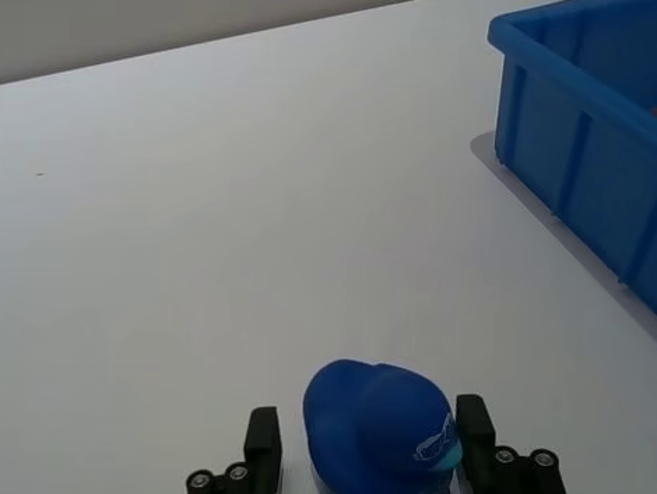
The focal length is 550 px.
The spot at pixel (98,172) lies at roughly 296 millimeters from the camera.
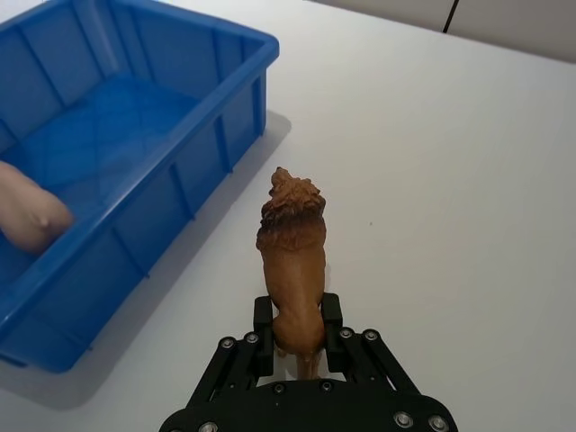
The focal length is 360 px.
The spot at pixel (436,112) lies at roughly 309 millimeters from the camera.
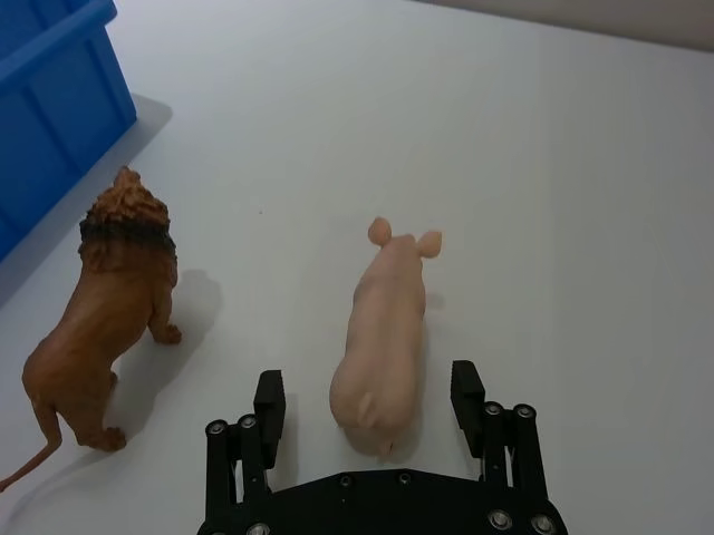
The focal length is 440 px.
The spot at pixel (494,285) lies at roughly 224 millimeters from the camera.
